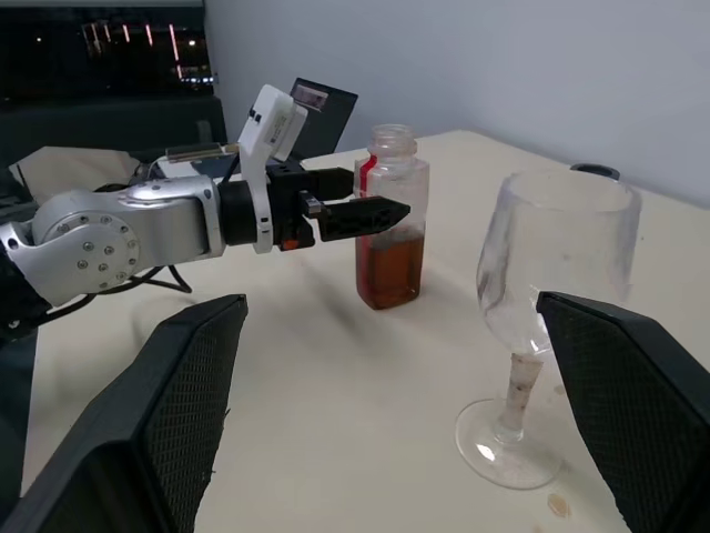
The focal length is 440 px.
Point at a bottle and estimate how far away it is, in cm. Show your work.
Pixel: (388, 255)
Opposite edges: (386, 308), (394, 124)
Size in pixels = sqrt((394 - 386)^2 + (308 - 124)^2) = 184 px
Real size: about 15.7 cm
Distance = focal length * real size / size in pixels = 440 * 15.7 / 184 = 37.5 cm
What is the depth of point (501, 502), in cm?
24.4
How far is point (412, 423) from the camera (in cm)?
28.9
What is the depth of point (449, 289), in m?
0.418
